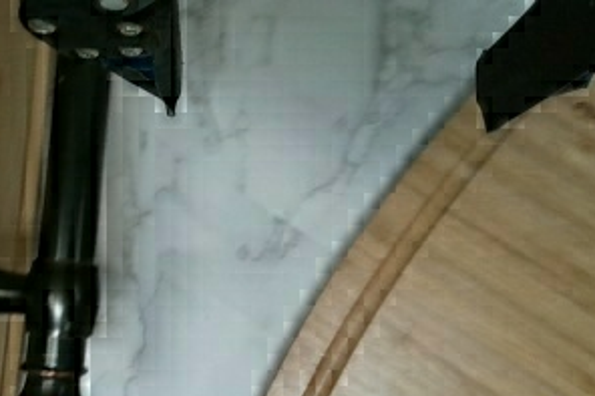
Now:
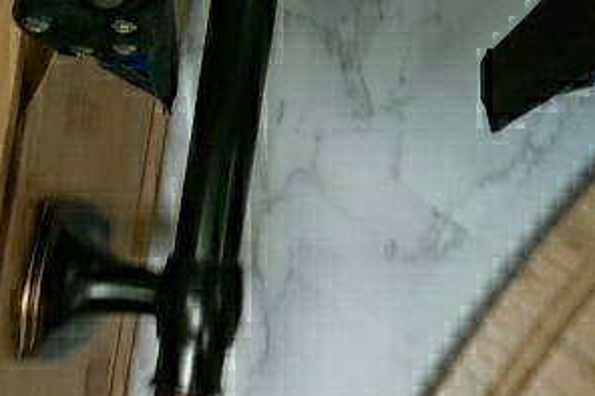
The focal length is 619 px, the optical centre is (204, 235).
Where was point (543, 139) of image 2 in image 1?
[357, 155]
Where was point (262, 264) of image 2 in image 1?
[136, 270]
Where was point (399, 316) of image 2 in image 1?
[251, 308]
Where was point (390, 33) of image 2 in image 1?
[232, 69]
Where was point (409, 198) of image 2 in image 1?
[254, 206]
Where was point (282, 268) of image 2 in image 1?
[153, 274]
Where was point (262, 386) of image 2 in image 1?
[140, 380]
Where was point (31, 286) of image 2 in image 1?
out of view
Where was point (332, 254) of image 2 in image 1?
[194, 258]
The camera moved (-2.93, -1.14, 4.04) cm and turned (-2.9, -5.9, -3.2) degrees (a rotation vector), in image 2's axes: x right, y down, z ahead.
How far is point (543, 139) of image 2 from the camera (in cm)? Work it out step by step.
Same point in image 1: (357, 155)
Lens distortion: small
Without the rotation = (357, 155) rotated by (2.9, 5.9, 3.2) degrees = (433, 131)
Shift in x = 433 - 543 = -110 px
Pixels from centre = 433 - 204 = 229 px
Depth = (focal length * move right - pixels from centre * move ahead) / shift = (619 * (-2.93) - 229 * 4.04) / (-110) = (-1813.67 - 925.16) / (-110) = -2738.83 / (-110) = 24.9 cm
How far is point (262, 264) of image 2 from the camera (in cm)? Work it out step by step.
Same point in image 1: (136, 270)
Lens distortion: small
Without the rotation = (136, 270) rotated by (2.9, 5.9, 3.2) degrees = (199, 236)
Shift in x = 199 - 262 = -63 px
Pixels from centre = 199 - 204 = -5 px
Depth = (focal length * move right - pixels from centre * move ahead) / shift = (619 * (-2.93) - (-5) * 4.04) / (-63) = (-1813.67 - (-20.2)) / (-63) = -1793.47 / (-63) = 28.5 cm
